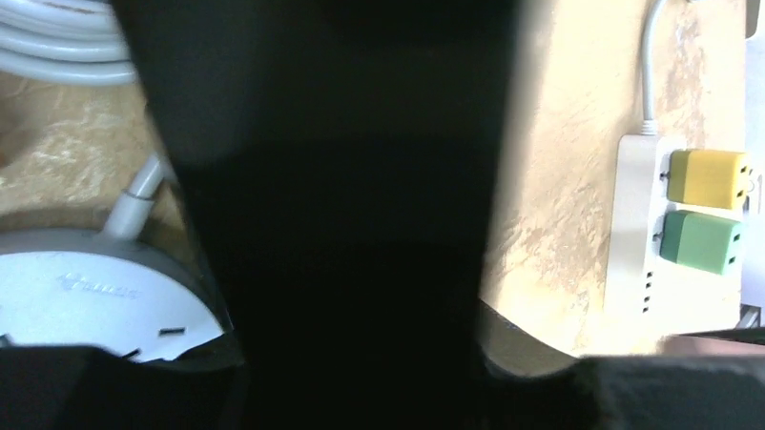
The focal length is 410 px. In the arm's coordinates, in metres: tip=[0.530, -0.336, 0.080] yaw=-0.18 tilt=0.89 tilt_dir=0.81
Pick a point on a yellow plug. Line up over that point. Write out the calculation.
Yellow plug: pixel (708, 176)
Spot straight below the gripper: (324, 244)
Gap right in the picture ≈ 0.277 m
Gap up in the picture ≈ 0.029 m
Picture right, in the arm's axes = (cos(yaw), sin(yaw)) = (cos(-0.18), sin(-0.18)) = (0.984, -0.179)
Picture up, in the arm's axes = (-sin(yaw), cos(yaw)) = (0.179, 0.984)
Move = gap right × picture right + gap up × picture up = 0.277 × (0.984, -0.179) + 0.029 × (0.179, 0.984) = (0.278, -0.021) m
New position = tip + move = (0.530, -0.336) + (0.278, -0.021) = (0.808, -0.357) m
Length of the move = √(0.278² + (-0.021)²) = 0.279 m
Lined up before moving (within 0.02 m)? 0.279 ≥ 0.02, so no
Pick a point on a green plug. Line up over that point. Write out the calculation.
Green plug: pixel (701, 242)
Spot straight below the gripper: (324, 244)
Gap right in the picture ≈ 0.281 m
Gap up in the picture ≈ -0.021 m
Picture right, in the arm's axes = (cos(yaw), sin(yaw)) = (cos(-0.18), sin(-0.18)) = (0.984, -0.179)
Picture up, in the arm's axes = (-sin(yaw), cos(yaw)) = (0.179, 0.984)
Move = gap right × picture right + gap up × picture up = 0.281 × (0.984, -0.179) + (-0.021) × (0.179, 0.984) = (0.273, -0.071) m
New position = tip + move = (0.530, -0.336) + (0.273, -0.071) = (0.803, -0.407) m
Length of the move = √(0.273² + (-0.071)²) = 0.282 m
Lined up before moving (within 0.02 m)? 0.282 ≥ 0.02, so no
